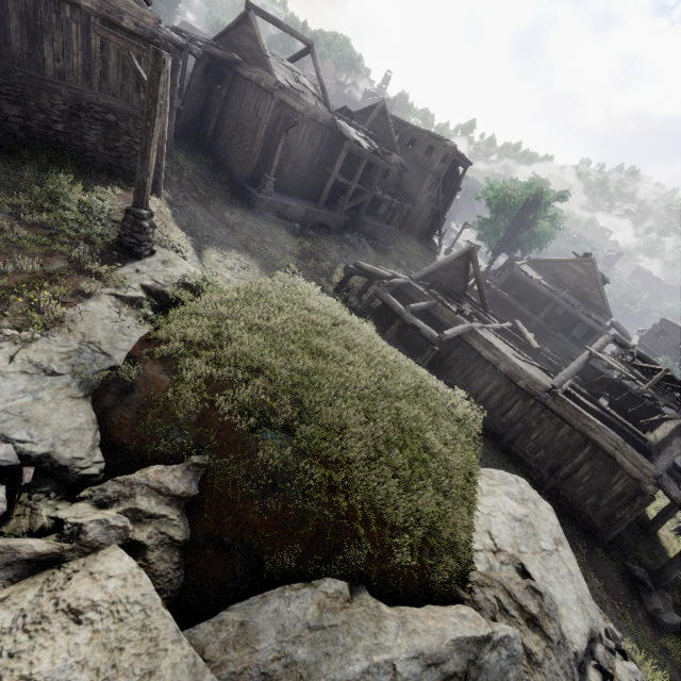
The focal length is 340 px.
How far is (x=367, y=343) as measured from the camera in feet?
32.3

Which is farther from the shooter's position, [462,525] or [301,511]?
[462,525]

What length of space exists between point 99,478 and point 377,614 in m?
4.92

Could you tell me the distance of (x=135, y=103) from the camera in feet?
40.9

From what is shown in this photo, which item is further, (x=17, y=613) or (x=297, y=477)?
(x=297, y=477)

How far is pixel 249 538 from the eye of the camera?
221 inches

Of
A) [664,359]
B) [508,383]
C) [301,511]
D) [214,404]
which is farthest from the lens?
[664,359]

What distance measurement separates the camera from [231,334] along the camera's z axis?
796cm

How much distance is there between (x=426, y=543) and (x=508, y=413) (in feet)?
37.8

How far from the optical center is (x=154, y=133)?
8.23 m

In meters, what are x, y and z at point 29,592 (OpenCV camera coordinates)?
(-3.54, 2.86, 3.87)

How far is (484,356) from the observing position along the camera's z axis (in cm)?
1689

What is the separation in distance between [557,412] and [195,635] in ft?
51.2

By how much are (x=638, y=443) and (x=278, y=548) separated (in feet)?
55.8

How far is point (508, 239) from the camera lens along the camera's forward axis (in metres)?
41.8

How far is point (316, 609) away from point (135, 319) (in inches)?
276

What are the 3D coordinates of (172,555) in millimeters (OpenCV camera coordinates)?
(-2565, 3298, 5211)

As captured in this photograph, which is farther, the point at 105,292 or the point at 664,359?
the point at 664,359

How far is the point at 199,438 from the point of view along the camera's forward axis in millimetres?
6152

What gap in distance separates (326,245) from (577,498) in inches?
807

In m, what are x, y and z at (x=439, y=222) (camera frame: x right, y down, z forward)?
(12.10, -14.30, 41.41)

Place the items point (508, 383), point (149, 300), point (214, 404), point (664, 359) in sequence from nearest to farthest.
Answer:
point (214, 404)
point (149, 300)
point (508, 383)
point (664, 359)

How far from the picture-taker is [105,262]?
869cm
